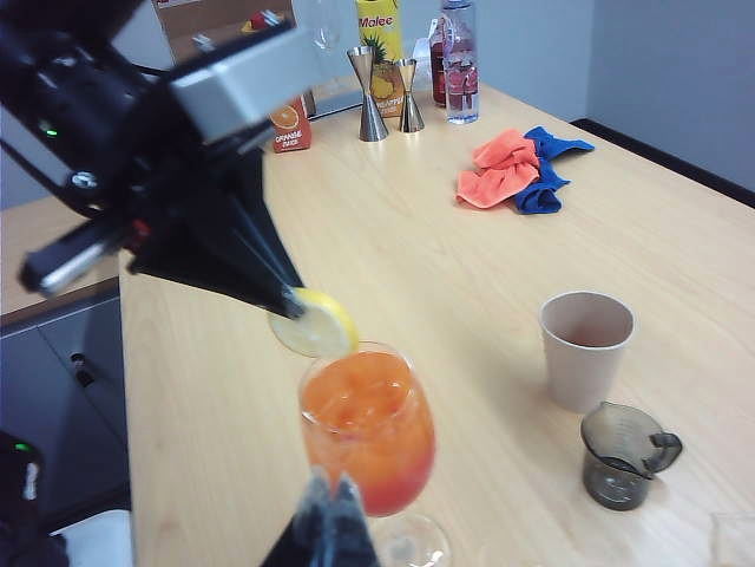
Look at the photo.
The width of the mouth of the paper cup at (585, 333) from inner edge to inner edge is 0.067 m.
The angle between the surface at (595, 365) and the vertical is 8 degrees.
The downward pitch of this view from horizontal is 38 degrees.
